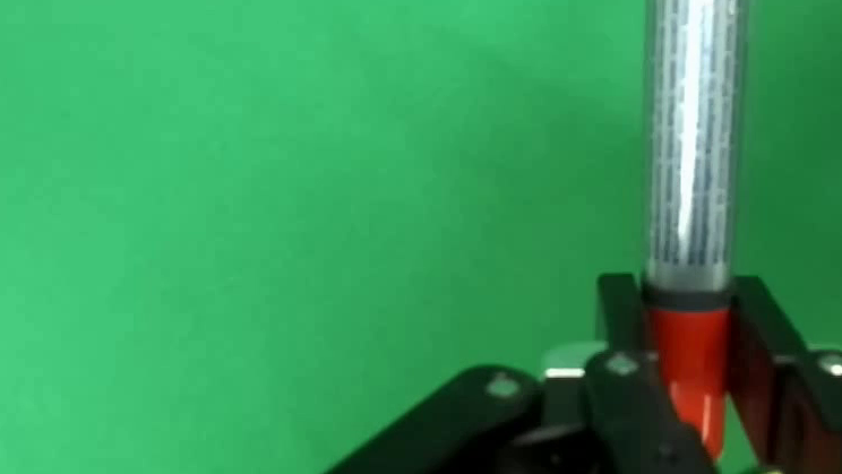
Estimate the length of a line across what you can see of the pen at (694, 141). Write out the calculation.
Physical span ≈ 1.5 cm
Opposite edges: (650, 140), (735, 142)
Span in pixels = √((735 − 650)² + (142 − 140)²) = 85 px
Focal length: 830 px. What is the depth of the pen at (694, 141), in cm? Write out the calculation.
Distance = focal length × physical span / span in pixels = 830 × 1.5 / 85 = 14.6 cm
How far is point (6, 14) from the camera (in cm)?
27.8
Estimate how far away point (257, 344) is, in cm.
30.8
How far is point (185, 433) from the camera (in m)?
0.324
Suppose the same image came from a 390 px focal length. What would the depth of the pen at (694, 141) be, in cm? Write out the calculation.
Distance = focal length × physical span / span in pixels = 390 × 1.5 / 85 = 6.9 cm
